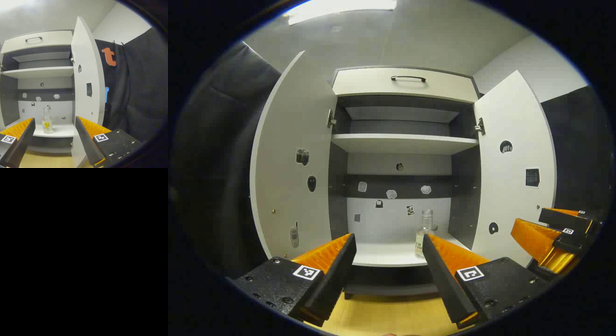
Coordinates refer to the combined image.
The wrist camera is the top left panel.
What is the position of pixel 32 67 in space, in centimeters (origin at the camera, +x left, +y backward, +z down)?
(43.7, -58.7, -17.5)

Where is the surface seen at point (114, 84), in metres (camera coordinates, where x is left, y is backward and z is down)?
(-0.349, -0.870, 0.007)

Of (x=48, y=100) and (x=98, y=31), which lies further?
(x=98, y=31)

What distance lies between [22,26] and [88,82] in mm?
1781

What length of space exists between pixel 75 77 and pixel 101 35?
5.321 ft

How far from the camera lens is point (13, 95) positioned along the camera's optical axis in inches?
17.53

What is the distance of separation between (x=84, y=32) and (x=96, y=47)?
0.080m

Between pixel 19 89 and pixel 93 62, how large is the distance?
703 millimetres

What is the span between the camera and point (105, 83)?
33.11 inches

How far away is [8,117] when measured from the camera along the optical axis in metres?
0.331

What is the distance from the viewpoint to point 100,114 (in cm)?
17.7

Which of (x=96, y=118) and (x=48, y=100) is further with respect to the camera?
(x=48, y=100)

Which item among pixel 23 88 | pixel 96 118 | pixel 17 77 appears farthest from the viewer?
pixel 23 88

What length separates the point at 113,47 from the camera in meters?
0.938

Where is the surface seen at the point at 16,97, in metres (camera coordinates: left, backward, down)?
(0.566, -0.509, 0.141)

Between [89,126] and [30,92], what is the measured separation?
67.5cm

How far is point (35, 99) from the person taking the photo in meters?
0.603

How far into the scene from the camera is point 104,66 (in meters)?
0.853

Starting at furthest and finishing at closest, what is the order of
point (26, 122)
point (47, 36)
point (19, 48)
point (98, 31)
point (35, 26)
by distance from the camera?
point (98, 31) → point (35, 26) → point (47, 36) → point (19, 48) → point (26, 122)

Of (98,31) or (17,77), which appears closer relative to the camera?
(17,77)

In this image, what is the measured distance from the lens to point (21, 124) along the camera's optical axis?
84 mm

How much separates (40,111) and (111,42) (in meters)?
1.250

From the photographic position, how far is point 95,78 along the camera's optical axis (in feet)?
0.637
